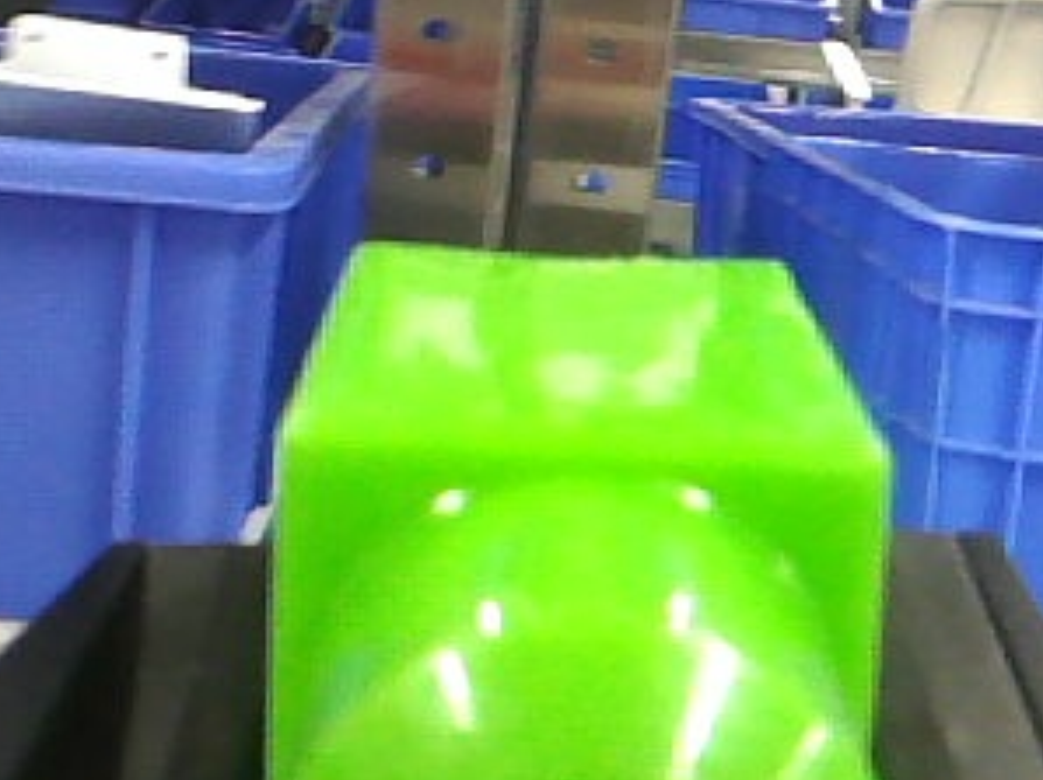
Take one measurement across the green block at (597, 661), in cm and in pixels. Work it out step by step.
Physical size ≈ 3.0 cm
Endpoints: (271, 661), (880, 661)
Apparent size = 880 - 271 = 609 px
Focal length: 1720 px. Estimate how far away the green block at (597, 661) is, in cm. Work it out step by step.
Depth = focal length × physical size / apparent size = 1720 × 3.0 / 609 = 8.5 cm
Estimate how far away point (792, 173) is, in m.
0.769
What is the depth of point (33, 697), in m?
0.090
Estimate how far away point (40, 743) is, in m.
0.086
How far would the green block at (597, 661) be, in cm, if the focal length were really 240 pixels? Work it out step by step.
Depth = focal length × physical size / apparent size = 240 × 3.0 / 609 = 1.2 cm
